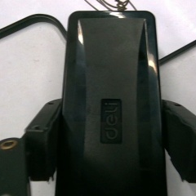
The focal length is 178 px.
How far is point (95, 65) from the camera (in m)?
0.083
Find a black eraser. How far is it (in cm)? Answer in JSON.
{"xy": [110, 101], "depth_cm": 7.8}
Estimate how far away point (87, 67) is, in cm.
8.3
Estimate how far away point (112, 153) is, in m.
0.071
